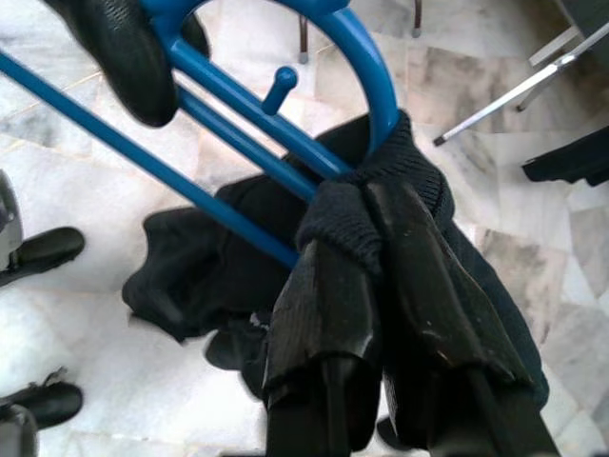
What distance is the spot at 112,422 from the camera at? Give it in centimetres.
Looks like 69.0 centimetres.
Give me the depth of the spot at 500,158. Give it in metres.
Close to 1.201 metres.
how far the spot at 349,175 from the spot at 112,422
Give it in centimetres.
I get 78.4 centimetres.
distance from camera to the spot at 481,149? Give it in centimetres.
It's 118.3 centimetres away.
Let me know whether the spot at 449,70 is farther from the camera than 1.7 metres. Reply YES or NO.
NO
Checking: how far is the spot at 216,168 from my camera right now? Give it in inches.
Depth: 34.7 inches.
